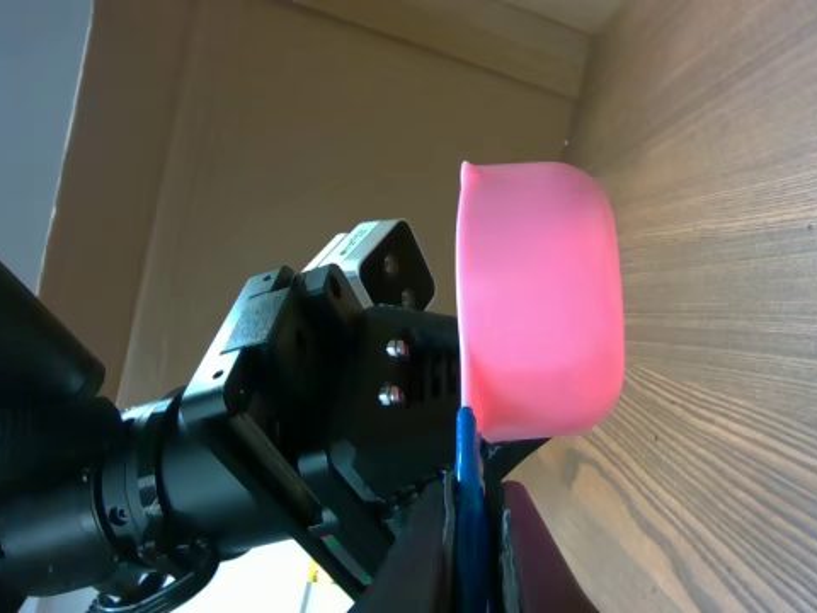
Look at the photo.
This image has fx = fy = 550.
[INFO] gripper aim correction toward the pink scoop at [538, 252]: right by 0.013 meters, up by 0.033 meters
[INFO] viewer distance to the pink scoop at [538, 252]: 0.115 meters
